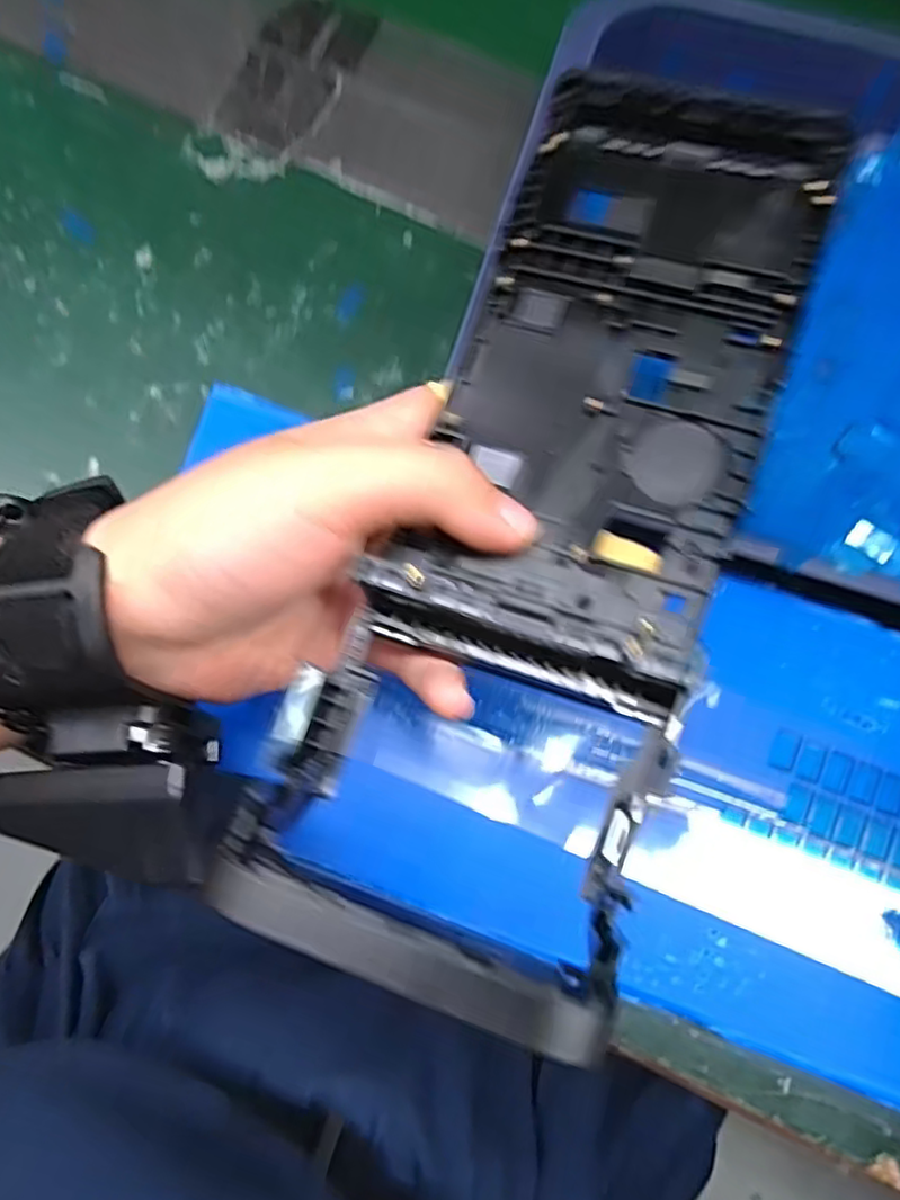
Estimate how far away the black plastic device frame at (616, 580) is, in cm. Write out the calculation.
Edge pixels: (648, 81), (395, 997)
True span ~ 21.8 cm
Apparent span = sqrt((648 - 395)**2 + (997 - 81)**2) = 950 px
Focal length ~ 750 px
Depth = focal length * true span / apparent span = 750 * 21.8 / 950 = 17.2 cm
